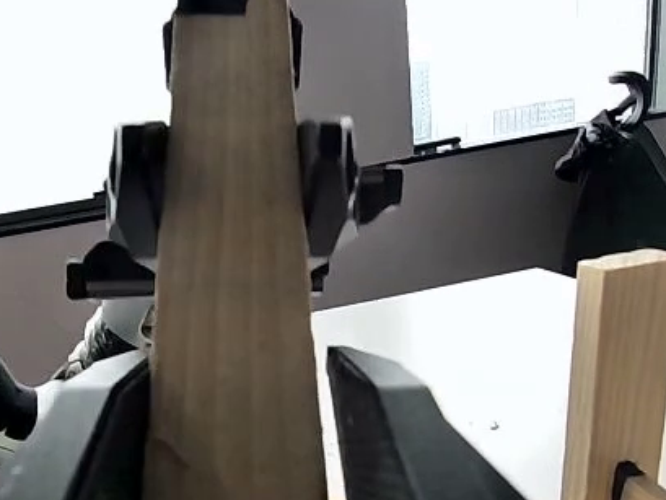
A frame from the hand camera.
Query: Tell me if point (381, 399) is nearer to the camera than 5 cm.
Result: No
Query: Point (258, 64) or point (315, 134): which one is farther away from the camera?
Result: Point (258, 64)
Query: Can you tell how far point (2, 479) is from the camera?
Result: 5.3 cm
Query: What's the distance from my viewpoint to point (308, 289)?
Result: 10.7 cm
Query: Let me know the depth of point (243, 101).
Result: 14.1 cm
